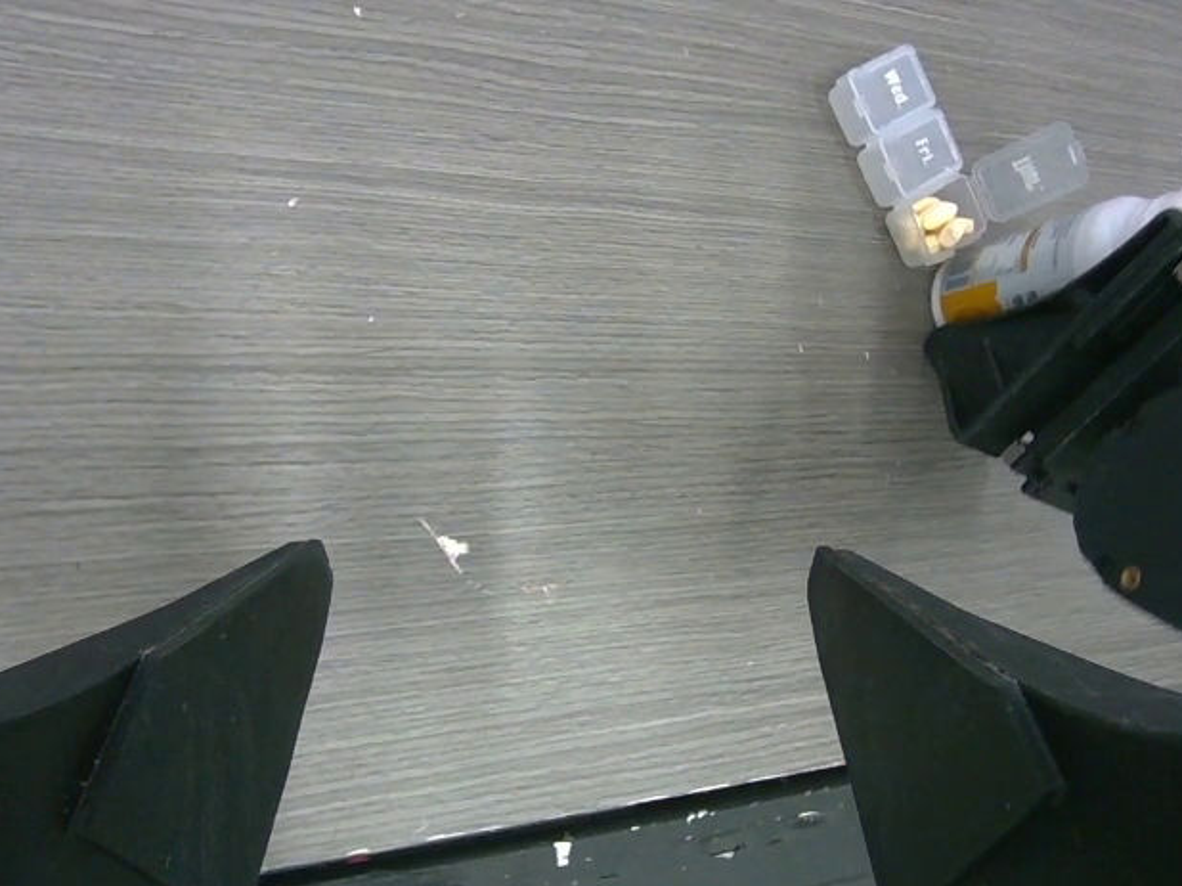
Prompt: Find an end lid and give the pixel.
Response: (x=1029, y=169)

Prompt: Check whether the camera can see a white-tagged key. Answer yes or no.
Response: no

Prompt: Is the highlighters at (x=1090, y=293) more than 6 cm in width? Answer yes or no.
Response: not in frame

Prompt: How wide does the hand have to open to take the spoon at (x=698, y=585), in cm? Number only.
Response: not in this picture

